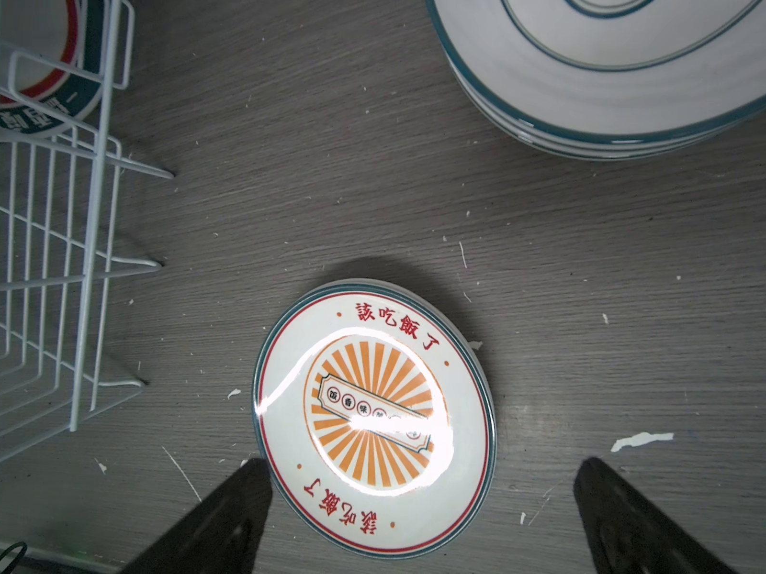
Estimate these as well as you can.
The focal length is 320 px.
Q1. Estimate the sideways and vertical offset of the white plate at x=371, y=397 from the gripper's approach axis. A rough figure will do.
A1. It's 4 centimetres to the left and 7 centimetres down.

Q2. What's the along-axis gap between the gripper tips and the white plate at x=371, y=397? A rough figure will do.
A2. Something like 10 centimetres.

